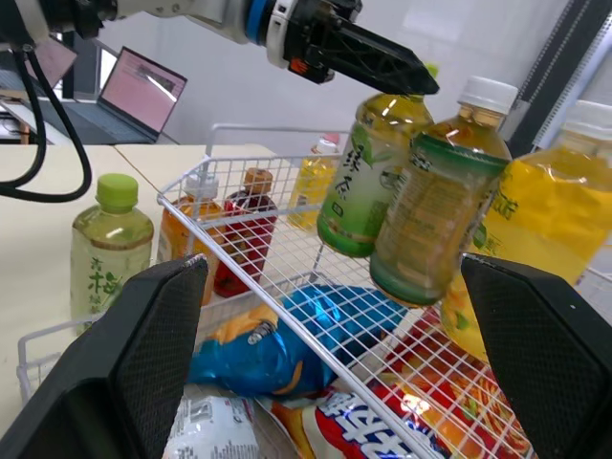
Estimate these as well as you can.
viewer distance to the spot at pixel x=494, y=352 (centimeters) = 8.7
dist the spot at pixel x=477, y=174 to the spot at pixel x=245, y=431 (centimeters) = 23.1
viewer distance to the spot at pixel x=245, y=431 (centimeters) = 26.2
